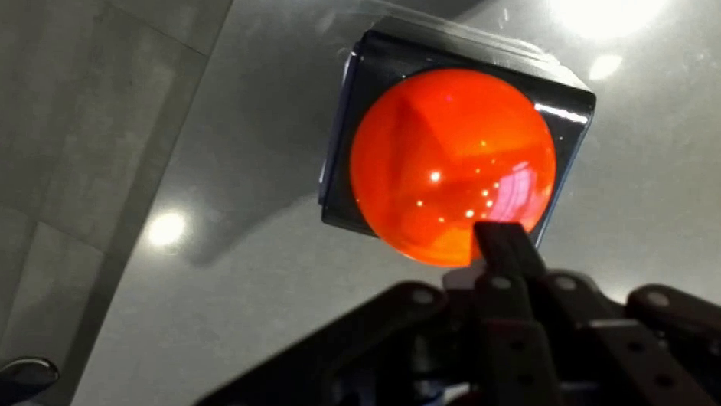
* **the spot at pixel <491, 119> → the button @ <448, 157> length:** 2 cm
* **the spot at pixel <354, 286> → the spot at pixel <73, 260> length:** 131 cm
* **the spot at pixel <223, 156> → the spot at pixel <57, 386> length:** 162 cm
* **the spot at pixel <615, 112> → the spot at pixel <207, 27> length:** 105 cm
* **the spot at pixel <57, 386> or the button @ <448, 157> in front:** the button @ <448, 157>
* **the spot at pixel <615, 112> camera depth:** 30 cm
